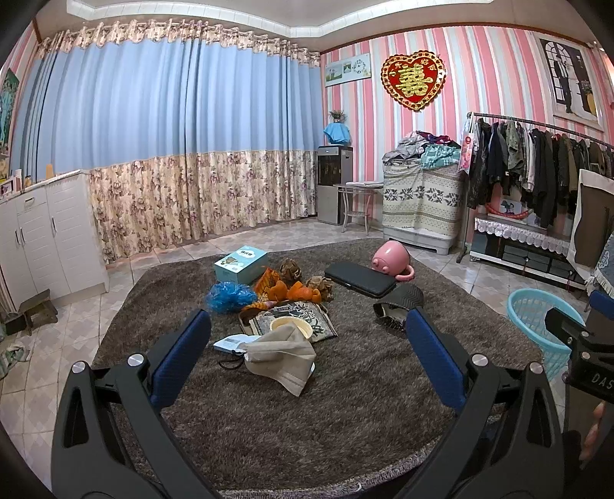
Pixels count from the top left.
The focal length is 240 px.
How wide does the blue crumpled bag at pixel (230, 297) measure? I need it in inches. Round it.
2 in
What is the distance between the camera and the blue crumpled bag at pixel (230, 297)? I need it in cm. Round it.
38 cm
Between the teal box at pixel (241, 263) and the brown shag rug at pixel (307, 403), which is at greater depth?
the teal box
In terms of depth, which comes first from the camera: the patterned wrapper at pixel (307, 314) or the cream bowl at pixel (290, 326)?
the cream bowl
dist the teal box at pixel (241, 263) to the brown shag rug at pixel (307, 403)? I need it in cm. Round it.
34 cm
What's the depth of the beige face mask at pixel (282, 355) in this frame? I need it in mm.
259 mm
